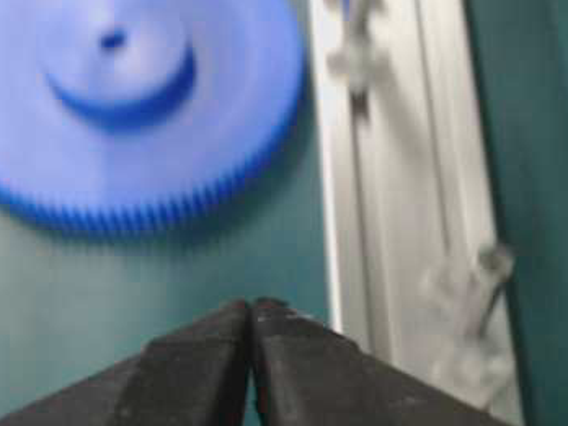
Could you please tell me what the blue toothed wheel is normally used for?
It is normally used to transfer rotation and torque to another meshing part.
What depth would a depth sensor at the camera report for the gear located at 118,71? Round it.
Approximately 43 cm.
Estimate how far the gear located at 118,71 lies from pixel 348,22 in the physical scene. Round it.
Approximately 9 cm.
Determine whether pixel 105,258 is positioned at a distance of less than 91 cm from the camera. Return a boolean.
True
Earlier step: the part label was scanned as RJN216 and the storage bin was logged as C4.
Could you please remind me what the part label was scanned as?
RJN216
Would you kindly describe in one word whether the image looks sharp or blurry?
Blurry
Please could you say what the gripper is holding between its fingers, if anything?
Nothing
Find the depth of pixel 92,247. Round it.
Approximately 40 cm.
